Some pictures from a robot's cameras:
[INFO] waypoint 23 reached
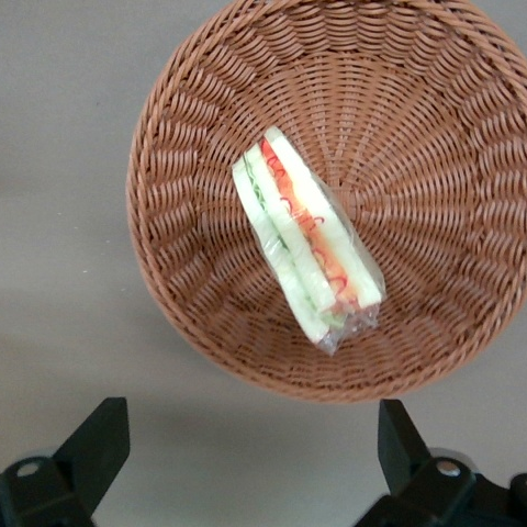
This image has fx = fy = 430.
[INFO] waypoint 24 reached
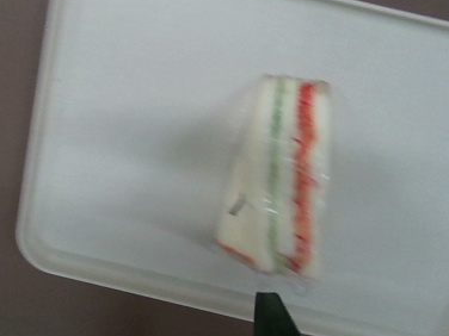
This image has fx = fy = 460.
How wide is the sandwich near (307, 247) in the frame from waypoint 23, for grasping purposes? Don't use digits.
Five centimetres.
